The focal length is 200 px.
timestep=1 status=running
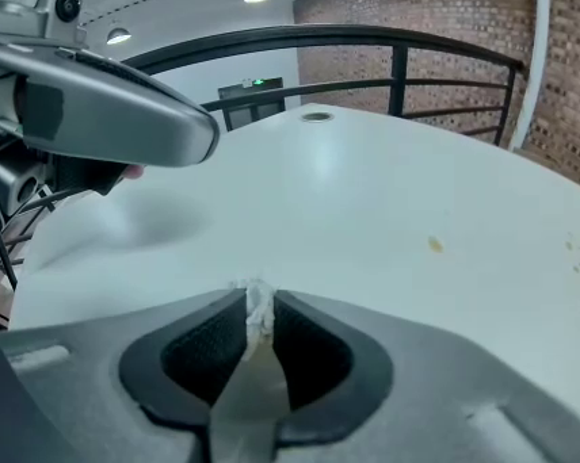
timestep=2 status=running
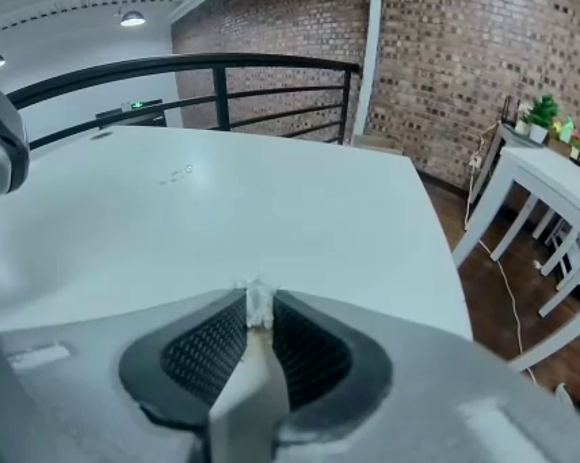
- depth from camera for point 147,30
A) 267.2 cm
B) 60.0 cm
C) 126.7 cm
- A)
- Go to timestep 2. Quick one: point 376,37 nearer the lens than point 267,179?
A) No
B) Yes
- A)
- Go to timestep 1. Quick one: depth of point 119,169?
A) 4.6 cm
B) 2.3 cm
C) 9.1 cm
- C)
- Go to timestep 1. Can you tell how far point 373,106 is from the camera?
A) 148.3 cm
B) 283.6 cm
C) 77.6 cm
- B)
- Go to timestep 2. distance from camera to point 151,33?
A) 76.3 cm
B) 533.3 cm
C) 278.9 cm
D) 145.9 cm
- C)
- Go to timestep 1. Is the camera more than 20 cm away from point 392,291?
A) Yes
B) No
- B)
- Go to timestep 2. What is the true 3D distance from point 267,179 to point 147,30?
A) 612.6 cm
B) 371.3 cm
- A)
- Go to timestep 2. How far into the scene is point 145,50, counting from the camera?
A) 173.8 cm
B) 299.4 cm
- B)
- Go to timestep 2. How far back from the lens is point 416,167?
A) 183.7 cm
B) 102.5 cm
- A)
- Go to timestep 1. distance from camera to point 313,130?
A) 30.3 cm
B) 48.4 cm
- A)
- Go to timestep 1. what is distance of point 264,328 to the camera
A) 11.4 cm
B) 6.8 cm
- A)
